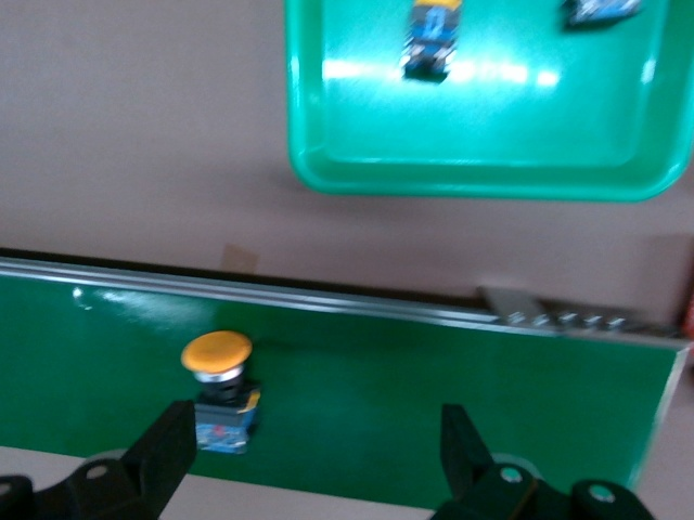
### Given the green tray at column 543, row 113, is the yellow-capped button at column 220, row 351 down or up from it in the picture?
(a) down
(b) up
a

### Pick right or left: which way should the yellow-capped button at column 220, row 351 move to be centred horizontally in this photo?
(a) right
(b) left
a

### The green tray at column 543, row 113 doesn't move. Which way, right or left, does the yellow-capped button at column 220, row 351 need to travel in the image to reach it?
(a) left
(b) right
b

